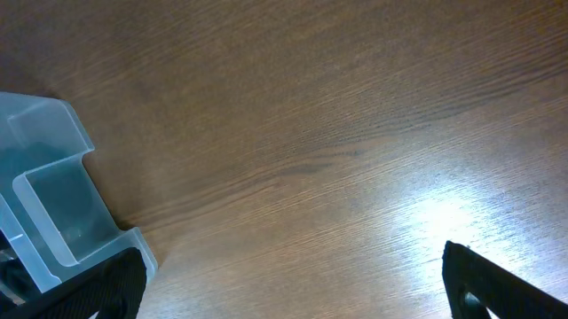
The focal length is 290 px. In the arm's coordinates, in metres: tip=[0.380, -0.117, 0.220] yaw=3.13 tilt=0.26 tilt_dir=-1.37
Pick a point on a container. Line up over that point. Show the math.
Container: at (75, 227)
Spot straight below the gripper: (293, 154)
Offset right in the image ≈ -0.219 m
Offset up in the image ≈ -0.071 m
Image right, in the arm's axes = (cos(yaw), sin(yaw)) = (cos(3.13), sin(3.13)) = (-1.000, 0.012)
Image up, in the arm's axes = (-sin(yaw), cos(yaw)) = (-0.012, -1.000)
Move = offset right · image right + offset up · image up = -0.219 · (-1.000, 0.012) + (-0.071) · (-0.012, -1.000) = (0.220, 0.068) m
New position = tip + move = (0.380, -0.117) + (0.220, 0.068) = (0.600, -0.049) m
Distance to move = √(0.220² + 0.068²) = 0.230 m
Lined up before the move (within 0.02 m)? 0.230 ≥ 0.02, so no
